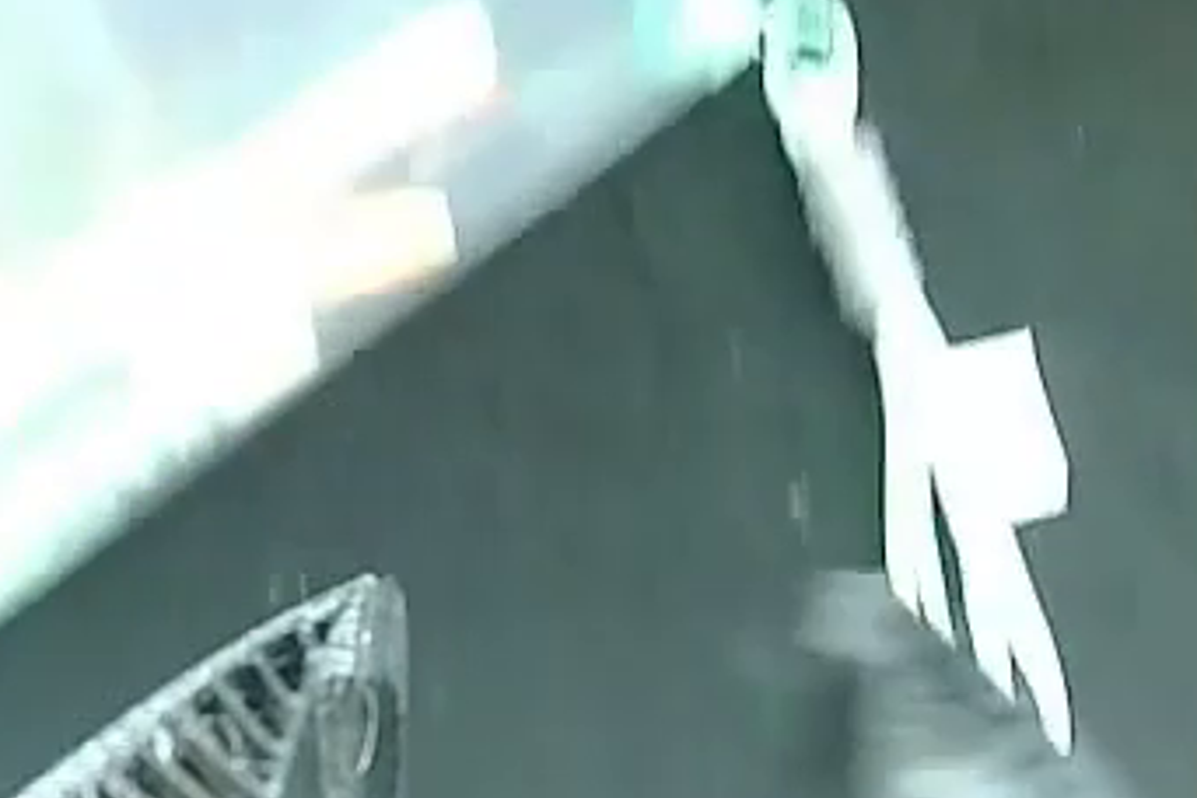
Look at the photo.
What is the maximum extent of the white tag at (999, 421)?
Approx. 40 mm.
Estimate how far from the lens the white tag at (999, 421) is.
Approx. 334 mm.
